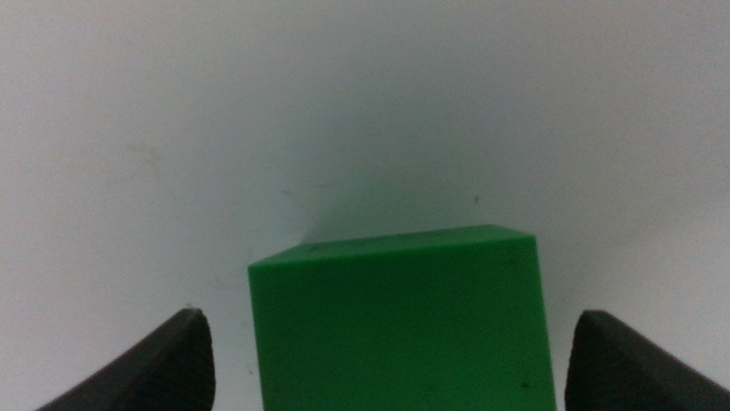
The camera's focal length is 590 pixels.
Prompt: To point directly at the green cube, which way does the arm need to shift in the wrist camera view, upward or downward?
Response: Up.

